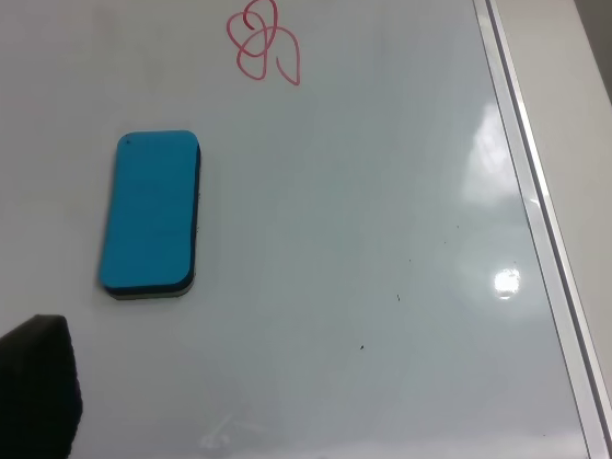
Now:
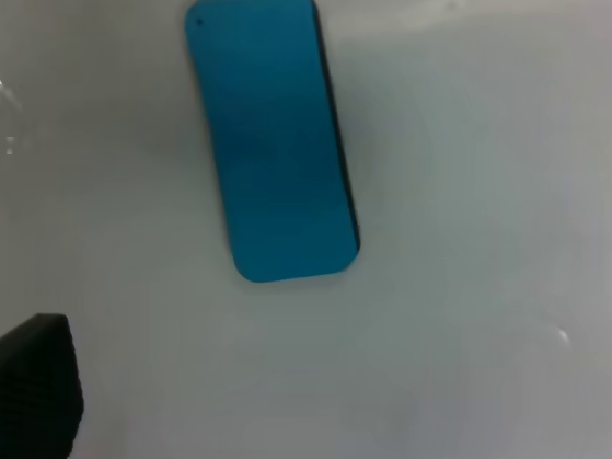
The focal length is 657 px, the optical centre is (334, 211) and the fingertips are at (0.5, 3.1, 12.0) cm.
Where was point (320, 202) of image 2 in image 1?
[172, 244]
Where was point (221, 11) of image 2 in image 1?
[143, 138]
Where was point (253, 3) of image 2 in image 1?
[164, 137]
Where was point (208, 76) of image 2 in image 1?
[123, 168]
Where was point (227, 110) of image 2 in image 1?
[127, 187]
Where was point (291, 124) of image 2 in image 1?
[167, 200]
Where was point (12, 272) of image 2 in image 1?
out of view
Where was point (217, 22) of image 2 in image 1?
[139, 144]
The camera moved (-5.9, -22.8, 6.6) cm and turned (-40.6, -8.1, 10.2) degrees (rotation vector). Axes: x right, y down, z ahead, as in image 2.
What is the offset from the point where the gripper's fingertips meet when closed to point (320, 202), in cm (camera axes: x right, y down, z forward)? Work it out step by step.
Same point in image 1: (172, 244)
Lens distortion: small
Without the rotation = (172, 244) rotated by (40.6, 8.1, -10.2) degrees = (206, -258)
Parallax in y = -258 - 202 = -460 px
Pixels from centre = -258 - 211 = -469 px
Depth = (focal length × move down - pixels from centre × move ahead) / parallax = (657 × (-22.8) - (-469) × 6.6) / (-460) = (-14979.6 - (-3095.4)) / (-460) = -11884.2 / (-460) = 25.8 cm
Right of the camera = (x - centre x) × depth / focal length = (320 - 334) × 25.8 / 657 = -0.5 cm
Down from the camera = (y - centre y) × depth / focal length = (202 - 211) × 25.8 / 657 = -0.4 cm
Offset = (right, down, depth) - fingertips = (-0.5, -0.4, 25.8) - (0.5, 3.1, 12.0) = (-1.0, -3.5, 13.8) cm
Between the fingers? no
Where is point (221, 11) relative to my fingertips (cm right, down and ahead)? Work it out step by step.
Same point in image 1: (143, 138)
Lens distortion: small
Without the rotation = (143, 138) rotated by (40.6, 8.1, -10.2) degrees = (121, -420)
Parallax in y = -420 - 11 = -431 px
Pixels from centre = -420 - 211 = -631 px
Depth = (focal length × move down - pixels from centre × move ahead) / parallax = (657 × (-22.8) - (-631) × 6.6) / (-431) = (-14979.6 - (-4164.6)) / (-431) = -10815 / (-431) = 25.1 cm
Right of the camera = (x - centre x) × depth / focal length = (221 - 334) × 25.1 / 657 = -4.3 cm
Down from the camera = (y - centre y) × depth / focal length = (11 - 211) × 25.1 / 657 = -7.6 cm
Offset = (right, down, depth) - fingertips = (-4.3, -7.6, 25.1) - (0.5, 3.1, 12.0) = (-4.8, -10.7, 13.1) cm
Between the fingers? no
